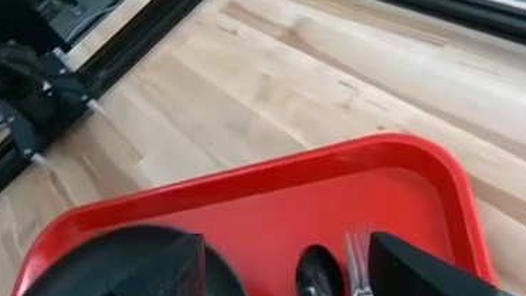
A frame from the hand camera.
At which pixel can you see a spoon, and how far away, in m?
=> (321, 292), 0.34 metres
